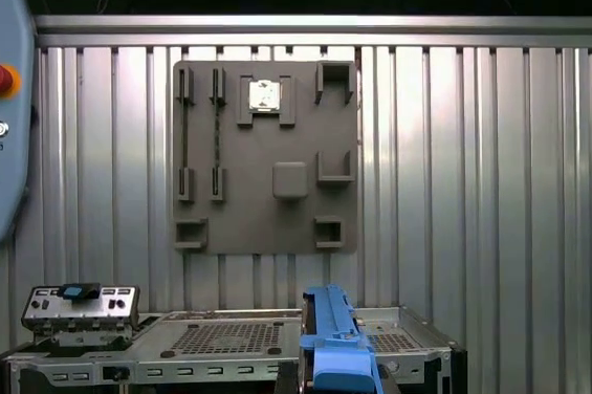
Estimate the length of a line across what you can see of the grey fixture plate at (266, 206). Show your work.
Real span ~ 21.8 cm
Opposite edges: (265, 61), (265, 254)
Span in the image = 254 - 61 = 193 px
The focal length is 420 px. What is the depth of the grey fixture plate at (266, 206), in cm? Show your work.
Distance = focal length * real span / span in the image = 420 * 21.8 / 193 = 47.4 cm
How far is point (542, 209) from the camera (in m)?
0.49
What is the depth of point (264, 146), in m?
0.47
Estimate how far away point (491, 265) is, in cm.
48.4
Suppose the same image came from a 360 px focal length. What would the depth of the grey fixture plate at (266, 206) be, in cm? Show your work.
Distance = focal length * real span / span in the image = 360 * 21.8 / 193 = 40.7 cm
